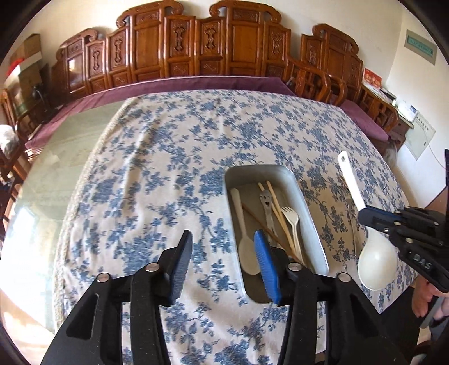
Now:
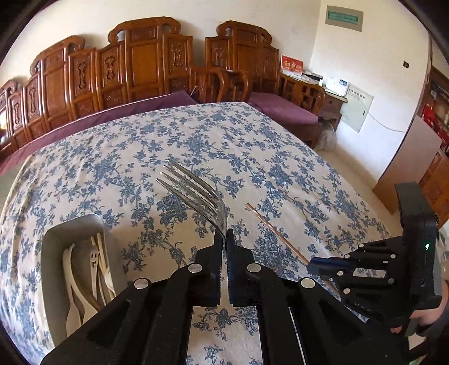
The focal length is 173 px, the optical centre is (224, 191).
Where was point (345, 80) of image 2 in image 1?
[415, 108]
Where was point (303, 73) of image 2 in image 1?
[380, 89]
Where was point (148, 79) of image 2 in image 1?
[247, 58]
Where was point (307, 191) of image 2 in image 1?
[384, 194]
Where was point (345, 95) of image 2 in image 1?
[412, 122]
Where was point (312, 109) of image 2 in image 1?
[384, 126]
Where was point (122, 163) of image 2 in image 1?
[267, 132]
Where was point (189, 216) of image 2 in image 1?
[327, 186]
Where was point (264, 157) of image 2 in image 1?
[361, 160]
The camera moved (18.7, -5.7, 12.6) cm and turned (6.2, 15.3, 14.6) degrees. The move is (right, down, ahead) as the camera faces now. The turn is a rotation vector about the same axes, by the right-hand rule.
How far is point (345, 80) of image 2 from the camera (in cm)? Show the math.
In image 1: (415, 108)
Lens distortion: too large to triangulate
Depth by eye ≈ 113.0 cm
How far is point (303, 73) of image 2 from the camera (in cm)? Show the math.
In image 1: (380, 89)
Lens distortion: too large to triangulate
Depth by eye ≈ 132.4 cm
